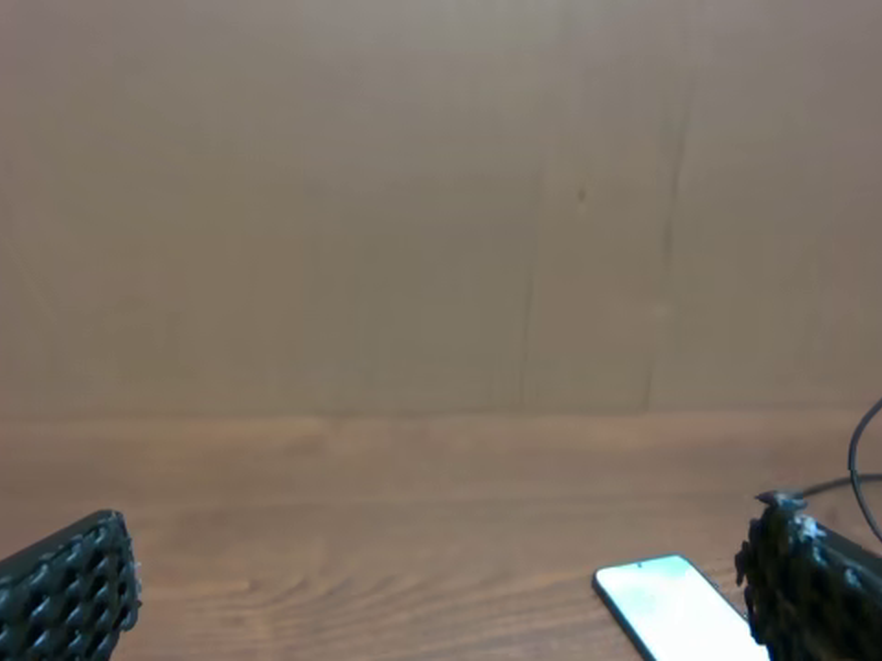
- lateral move to align with the phone at pixel [684, 625]: Right: 16 cm
- in-hand camera vertical offset from the tool axis to the phone at pixel [684, 625]: Down: 25 cm
- forward reach from the jaw tips to the phone at pixel [684, 625]: 18 cm
